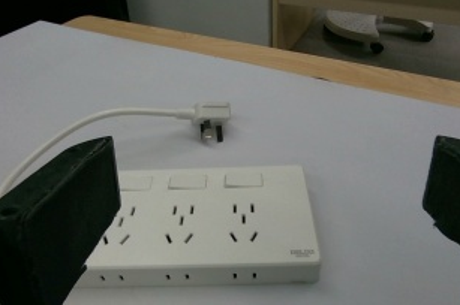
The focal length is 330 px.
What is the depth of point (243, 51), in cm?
52.7
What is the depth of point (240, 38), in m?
1.651
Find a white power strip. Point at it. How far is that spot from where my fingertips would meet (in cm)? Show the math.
Where the fingertips would meet: at (268, 144), depth ≈ 11.2 cm
White power strip: at (213, 226), depth ≈ 22.5 cm
Ahead = object depth − fingertip depth = 22.5 − 11.2 = 11.3 cm
Right of the fingertips ≈ -2.9 cm
Down from the fingertips ≈ 6.4 cm
Total distance = √(ahead² + right² + down²) = √(11.3² + (-2.9)² + 6.4²) = 13.3 cm
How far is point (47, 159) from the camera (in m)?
0.322
